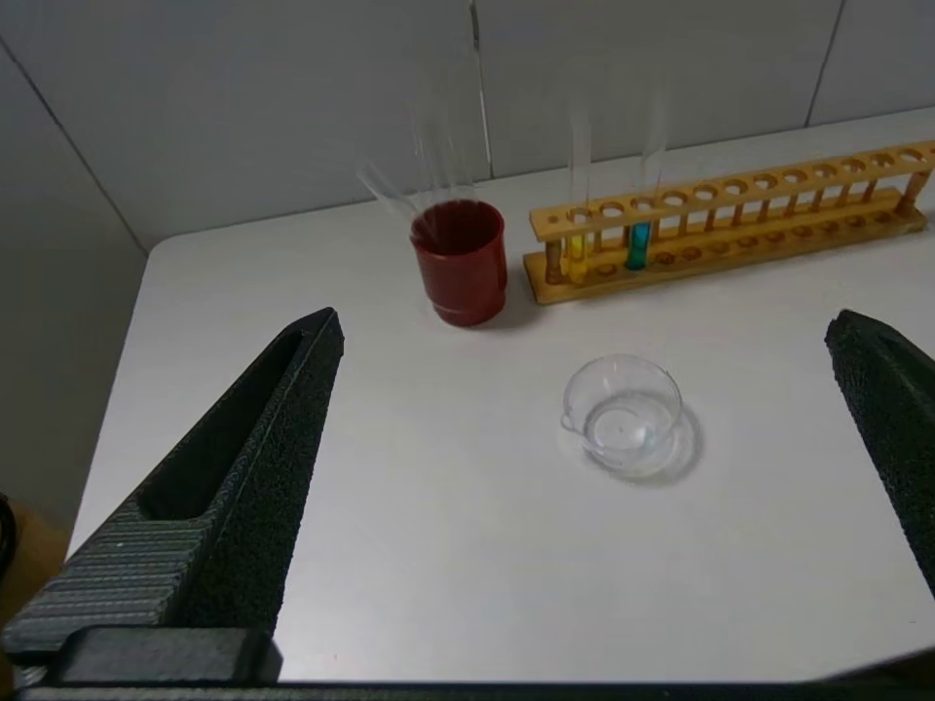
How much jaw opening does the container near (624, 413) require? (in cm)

9.2 centimeters

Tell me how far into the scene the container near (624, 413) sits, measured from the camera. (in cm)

50.3 centimeters

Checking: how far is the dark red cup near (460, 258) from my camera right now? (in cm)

50.9 centimeters

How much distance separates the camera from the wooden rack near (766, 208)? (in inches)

23.7 inches

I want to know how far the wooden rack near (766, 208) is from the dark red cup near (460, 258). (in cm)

30.4 centimeters

